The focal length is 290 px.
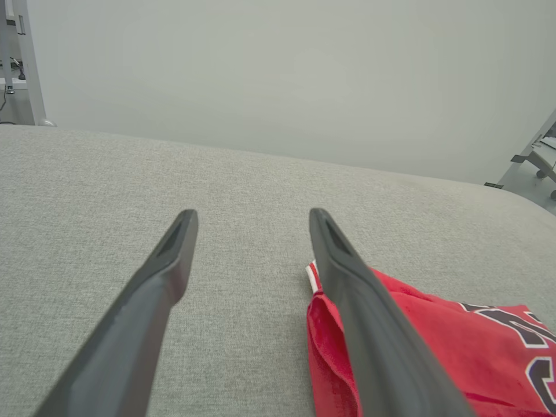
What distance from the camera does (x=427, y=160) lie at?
765 millimetres

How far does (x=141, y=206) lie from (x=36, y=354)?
0.148 m

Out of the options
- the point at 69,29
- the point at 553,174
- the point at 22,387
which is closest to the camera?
the point at 22,387

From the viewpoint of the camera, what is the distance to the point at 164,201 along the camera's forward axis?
0.280 meters

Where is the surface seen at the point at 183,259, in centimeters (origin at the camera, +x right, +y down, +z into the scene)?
(-2.8, 1.5, 8.2)

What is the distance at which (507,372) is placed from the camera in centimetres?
21.0

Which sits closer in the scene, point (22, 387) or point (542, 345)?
point (22, 387)

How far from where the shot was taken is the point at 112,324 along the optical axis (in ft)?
0.192

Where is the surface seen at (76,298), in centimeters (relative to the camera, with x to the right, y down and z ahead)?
(-14.0, 6.3, 18.0)

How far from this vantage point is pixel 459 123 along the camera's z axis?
2.322ft

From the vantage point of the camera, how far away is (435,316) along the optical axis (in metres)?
0.224

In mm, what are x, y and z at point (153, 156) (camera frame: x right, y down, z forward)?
(-164, -69, 351)

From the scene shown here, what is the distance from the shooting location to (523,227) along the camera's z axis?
475 millimetres

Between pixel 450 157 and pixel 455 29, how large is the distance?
1.009 feet

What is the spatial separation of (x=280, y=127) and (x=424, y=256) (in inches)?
17.45

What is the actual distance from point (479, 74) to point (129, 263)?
0.774 m

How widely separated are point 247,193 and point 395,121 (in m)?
0.506

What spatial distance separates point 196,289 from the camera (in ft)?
0.702

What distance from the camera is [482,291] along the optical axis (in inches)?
12.13

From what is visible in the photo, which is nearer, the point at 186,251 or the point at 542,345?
the point at 186,251

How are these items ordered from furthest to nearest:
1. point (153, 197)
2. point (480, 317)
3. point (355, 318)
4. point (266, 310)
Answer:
point (153, 197) → point (480, 317) → point (266, 310) → point (355, 318)

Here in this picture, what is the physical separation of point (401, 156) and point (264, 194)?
0.536 metres

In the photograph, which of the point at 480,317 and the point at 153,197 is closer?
the point at 480,317
